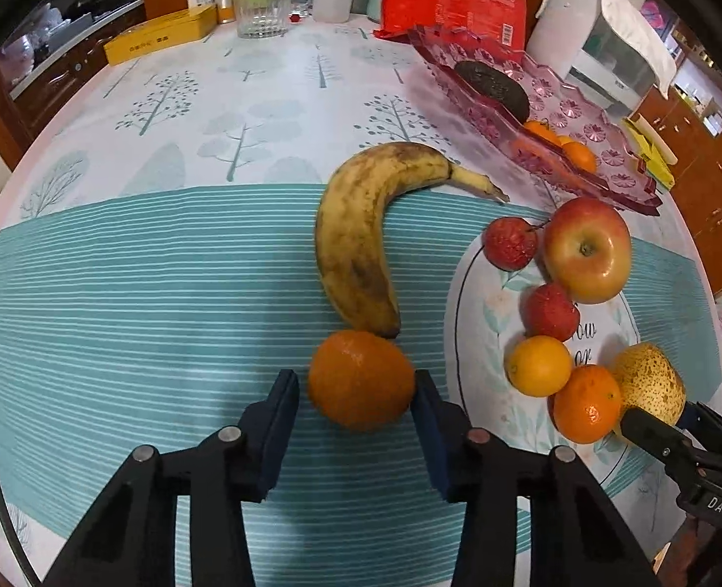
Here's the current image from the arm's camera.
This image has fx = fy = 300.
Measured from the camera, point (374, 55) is 280 millimeters away.
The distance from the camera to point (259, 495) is 61 millimeters.
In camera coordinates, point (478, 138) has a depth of 229 millimeters.
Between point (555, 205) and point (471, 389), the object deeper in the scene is point (555, 205).
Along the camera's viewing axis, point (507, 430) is 131 millimeters out.
